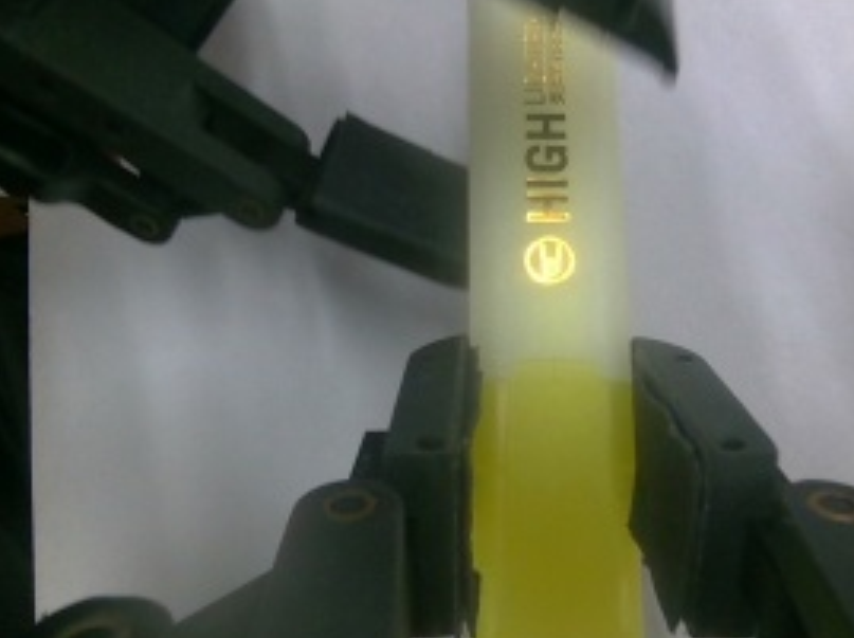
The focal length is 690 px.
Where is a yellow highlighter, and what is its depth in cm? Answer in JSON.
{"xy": [550, 544], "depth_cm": 7.9}
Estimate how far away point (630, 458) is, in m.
0.083
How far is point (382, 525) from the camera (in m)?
0.064
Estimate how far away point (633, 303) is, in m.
0.147
